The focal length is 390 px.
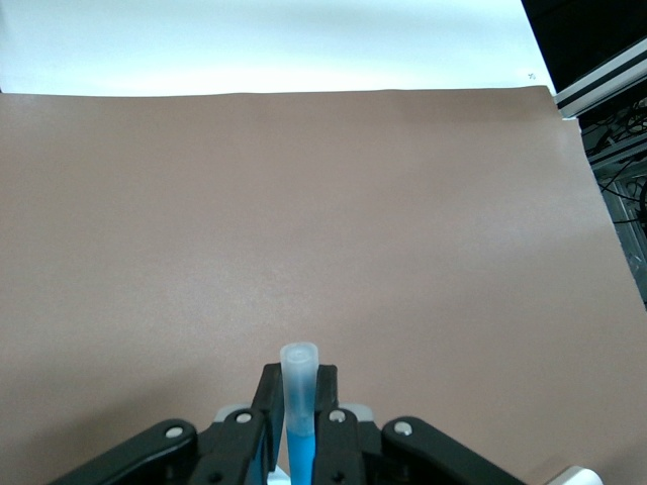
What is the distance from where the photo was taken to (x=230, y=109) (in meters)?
0.401

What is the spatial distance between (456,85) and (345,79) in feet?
0.590

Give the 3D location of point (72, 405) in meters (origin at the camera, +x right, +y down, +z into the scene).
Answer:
(-0.191, 0.122, 0.291)

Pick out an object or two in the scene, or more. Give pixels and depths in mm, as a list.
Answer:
- bright blue felt marker (300, 445): 158 mm

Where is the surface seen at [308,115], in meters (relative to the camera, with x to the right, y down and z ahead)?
(-0.019, -0.144, 0.438)

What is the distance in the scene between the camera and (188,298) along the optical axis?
34.2 cm

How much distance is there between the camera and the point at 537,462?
0.448 m

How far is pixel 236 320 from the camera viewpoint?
1.160 ft

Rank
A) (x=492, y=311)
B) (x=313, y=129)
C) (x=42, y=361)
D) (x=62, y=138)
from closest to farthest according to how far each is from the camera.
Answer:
(x=42, y=361)
(x=62, y=138)
(x=313, y=129)
(x=492, y=311)

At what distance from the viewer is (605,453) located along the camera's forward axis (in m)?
0.492

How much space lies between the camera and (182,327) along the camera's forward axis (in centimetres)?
33.4

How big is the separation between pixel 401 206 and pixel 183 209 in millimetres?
241

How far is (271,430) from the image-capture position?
0.413 feet

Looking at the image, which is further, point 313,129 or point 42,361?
point 313,129

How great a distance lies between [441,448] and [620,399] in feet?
1.923

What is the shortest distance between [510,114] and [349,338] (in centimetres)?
42.6

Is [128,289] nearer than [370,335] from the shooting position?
Yes

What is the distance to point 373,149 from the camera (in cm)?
46.3
